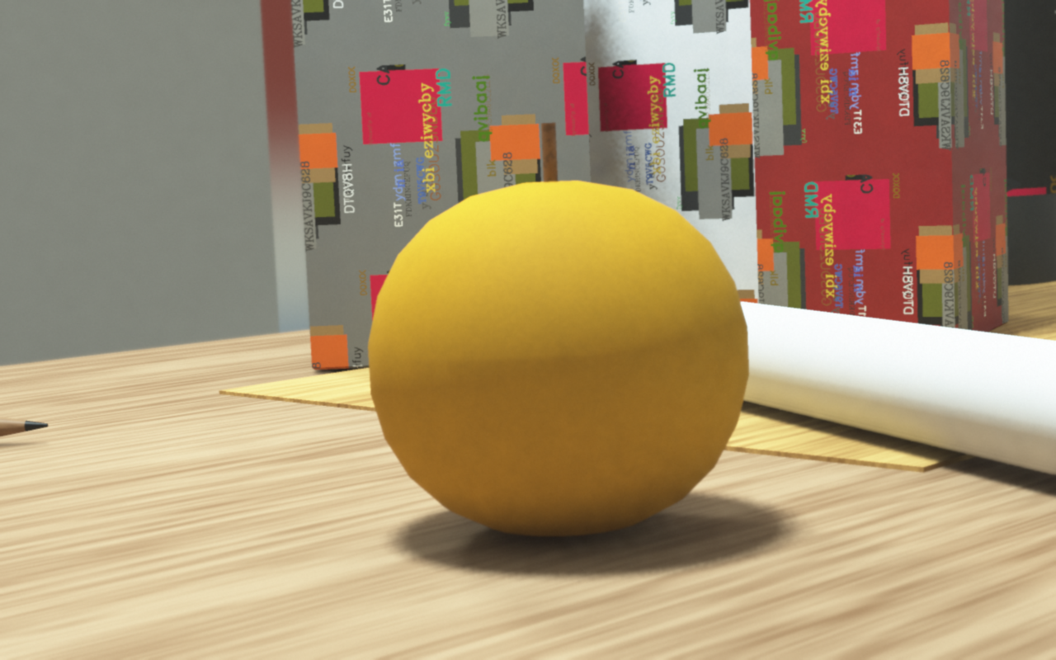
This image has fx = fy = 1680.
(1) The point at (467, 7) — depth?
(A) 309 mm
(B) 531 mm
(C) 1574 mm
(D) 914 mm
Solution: (B) 531 mm
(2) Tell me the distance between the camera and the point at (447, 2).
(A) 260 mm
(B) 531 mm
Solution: (B) 531 mm
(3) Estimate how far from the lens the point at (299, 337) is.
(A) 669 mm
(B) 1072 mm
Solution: (A) 669 mm
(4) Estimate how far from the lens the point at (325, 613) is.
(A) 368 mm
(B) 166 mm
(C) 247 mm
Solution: (C) 247 mm
